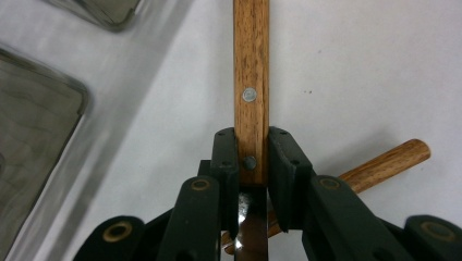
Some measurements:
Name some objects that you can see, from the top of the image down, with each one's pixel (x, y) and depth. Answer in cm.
wooden stick: [251, 16], 9.7 cm
wooden stick: [412, 152], 9.9 cm

